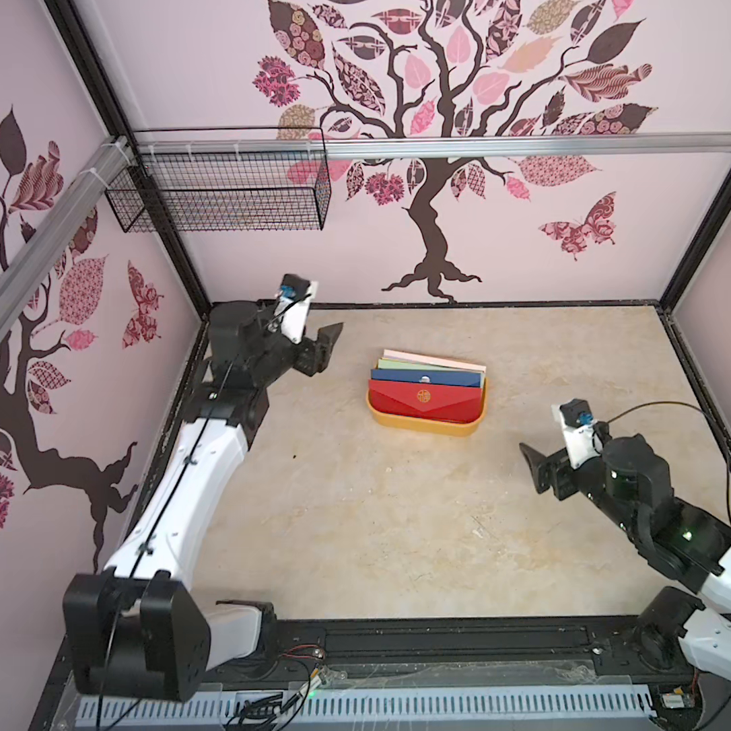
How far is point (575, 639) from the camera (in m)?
0.76
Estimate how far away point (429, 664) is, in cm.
74.1
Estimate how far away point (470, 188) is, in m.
1.05
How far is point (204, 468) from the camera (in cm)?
49.7
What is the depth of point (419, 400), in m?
0.94
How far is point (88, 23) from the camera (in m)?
0.82
